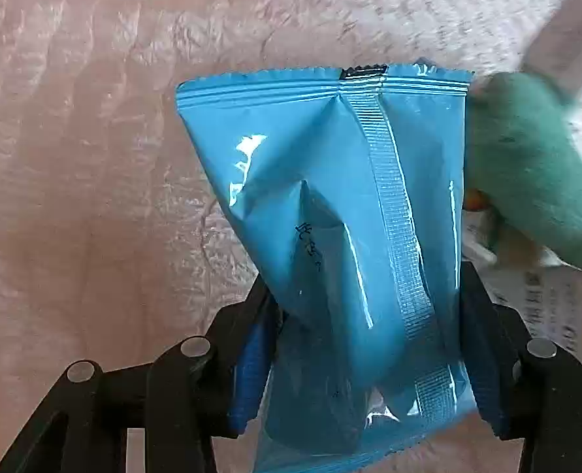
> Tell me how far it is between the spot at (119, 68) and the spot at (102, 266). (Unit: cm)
11 cm.
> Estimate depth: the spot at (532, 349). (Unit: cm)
7 cm.
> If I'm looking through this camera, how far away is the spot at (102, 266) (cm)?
16 cm.
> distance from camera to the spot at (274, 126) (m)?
0.08 m.
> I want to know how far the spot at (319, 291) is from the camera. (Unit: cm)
9 cm.
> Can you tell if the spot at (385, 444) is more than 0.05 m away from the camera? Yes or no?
Yes.
